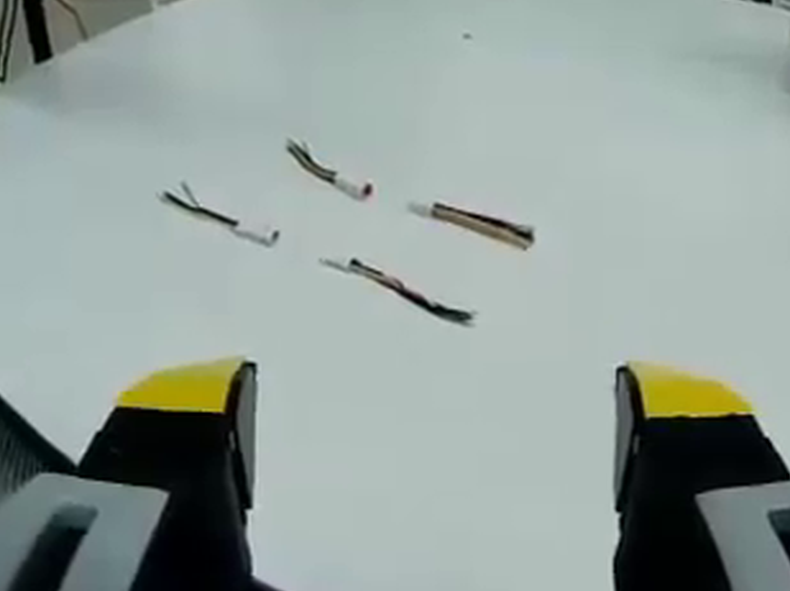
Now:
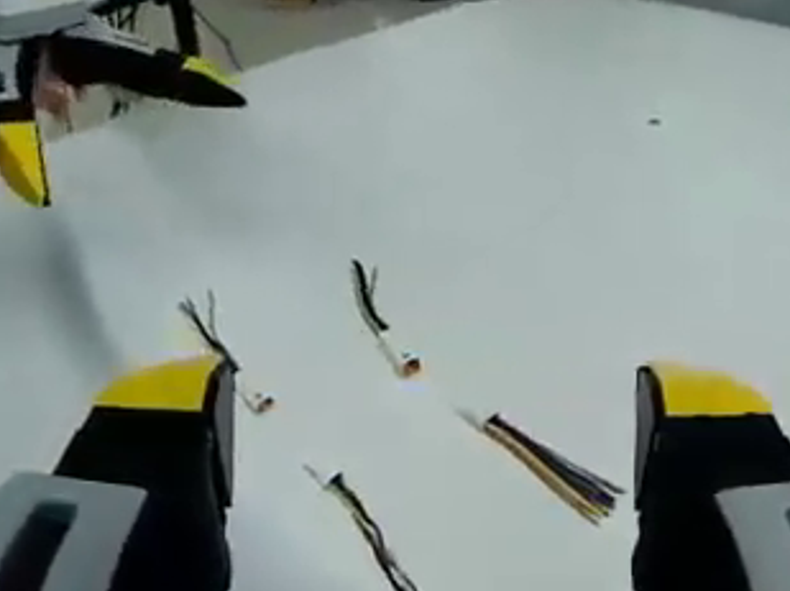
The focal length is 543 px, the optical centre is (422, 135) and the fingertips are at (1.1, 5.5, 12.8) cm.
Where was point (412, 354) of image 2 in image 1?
[367, 180]
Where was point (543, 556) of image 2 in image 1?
[507, 271]
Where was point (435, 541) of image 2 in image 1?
[436, 278]
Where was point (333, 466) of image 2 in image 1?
[347, 256]
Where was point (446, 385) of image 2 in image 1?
[393, 196]
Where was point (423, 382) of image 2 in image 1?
[375, 200]
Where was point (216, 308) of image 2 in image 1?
[192, 192]
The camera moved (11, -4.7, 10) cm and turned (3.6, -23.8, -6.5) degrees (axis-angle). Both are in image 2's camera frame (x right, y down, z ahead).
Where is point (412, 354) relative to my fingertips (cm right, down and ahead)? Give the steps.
Same point in image 1: (367, 180)
Lens distortion: small
Without the rotation = (367, 180) rotated by (-3.6, 23.8, 6.5) degrees = (591, 224)
Parallax in x = 591 - 412 = 179 px
Pixels from centre = 591 - 422 = 169 px
Depth = (focal length * move right - pixels from centre * move ahead) / parallax = (543 * 11 - 169 * 10) / 179 = (5973 - 1690) / 179 = 4283 / 179 = 23.9 cm
Right of the camera: about -0.4 cm
Down from the camera: about 10.2 cm
From the fingertips = (right, down, depth) - fingertips = (-0.4, 10.2, 23.9) - (1.1, 5.5, 12.8) = (-1.5, 4.7, 11.1) cm
Would closing now pinch that exact spot? no
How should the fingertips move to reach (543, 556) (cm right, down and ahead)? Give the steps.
Same point in image 1: (507, 271)
Lens distortion: too large to triangulate
Depth: about 14.9 cm
Right of the camera: about 4.4 cm
Down from the camera: about 15.2 cm
From the fingertips = (right, down, depth) - fingertips = (4.4, 15.2, 14.9) - (1.1, 5.5, 12.8) = (3.3, 9.7, 2.1) cm
Would closing now pinch that exact spot? no
